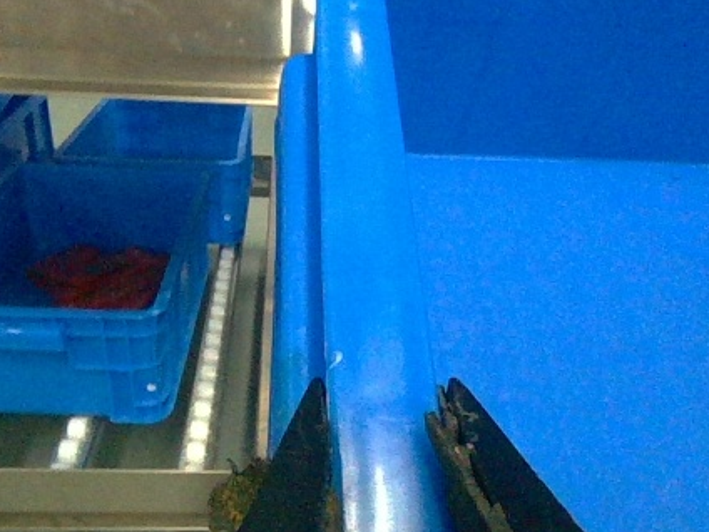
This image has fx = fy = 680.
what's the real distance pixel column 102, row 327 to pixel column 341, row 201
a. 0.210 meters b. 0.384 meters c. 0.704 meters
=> c
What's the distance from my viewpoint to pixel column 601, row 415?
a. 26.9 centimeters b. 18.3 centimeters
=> a
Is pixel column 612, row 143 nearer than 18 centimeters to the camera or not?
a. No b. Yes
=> a
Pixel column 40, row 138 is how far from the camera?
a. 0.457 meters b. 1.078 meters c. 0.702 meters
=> b
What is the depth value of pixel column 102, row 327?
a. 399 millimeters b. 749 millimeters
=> b
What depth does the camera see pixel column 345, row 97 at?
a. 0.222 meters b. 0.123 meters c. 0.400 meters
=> b
